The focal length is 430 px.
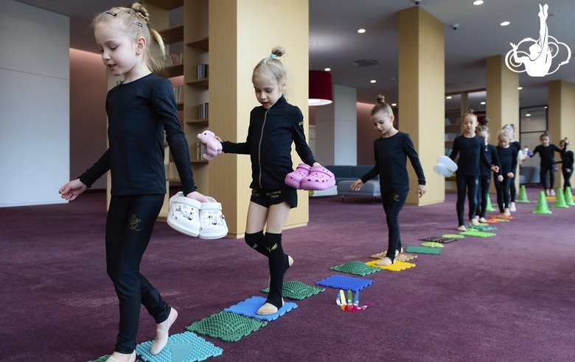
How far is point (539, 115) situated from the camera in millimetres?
18562

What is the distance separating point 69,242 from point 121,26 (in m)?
3.42

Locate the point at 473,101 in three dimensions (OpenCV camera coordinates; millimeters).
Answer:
(7849, -3373, 18094)

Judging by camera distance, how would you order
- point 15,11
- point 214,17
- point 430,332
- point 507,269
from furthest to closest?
point 15,11 > point 214,17 > point 507,269 > point 430,332

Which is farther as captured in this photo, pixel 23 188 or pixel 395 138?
pixel 23 188

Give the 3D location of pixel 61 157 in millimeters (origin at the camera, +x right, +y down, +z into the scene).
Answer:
(-4443, -457, 8438)

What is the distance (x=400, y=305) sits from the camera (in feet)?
7.61

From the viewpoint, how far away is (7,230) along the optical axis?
499cm

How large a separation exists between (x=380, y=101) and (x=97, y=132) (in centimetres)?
1064

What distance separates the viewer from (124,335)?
1489 millimetres

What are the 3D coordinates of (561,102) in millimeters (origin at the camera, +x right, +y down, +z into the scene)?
(9165, -2627, 14359)

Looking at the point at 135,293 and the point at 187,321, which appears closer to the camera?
the point at 135,293

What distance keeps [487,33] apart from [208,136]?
9748 mm

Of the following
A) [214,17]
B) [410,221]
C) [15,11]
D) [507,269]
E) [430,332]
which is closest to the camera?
[430,332]

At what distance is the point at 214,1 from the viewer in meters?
4.73

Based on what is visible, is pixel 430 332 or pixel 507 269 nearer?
pixel 430 332

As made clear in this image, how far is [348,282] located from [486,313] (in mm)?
819

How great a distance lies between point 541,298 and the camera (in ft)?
8.05

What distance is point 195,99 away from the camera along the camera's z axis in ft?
18.0

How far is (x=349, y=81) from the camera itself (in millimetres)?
14383

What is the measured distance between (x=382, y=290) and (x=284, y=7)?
3.77 metres

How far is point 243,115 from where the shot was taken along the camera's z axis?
14.8ft

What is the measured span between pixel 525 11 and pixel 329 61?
5018 mm
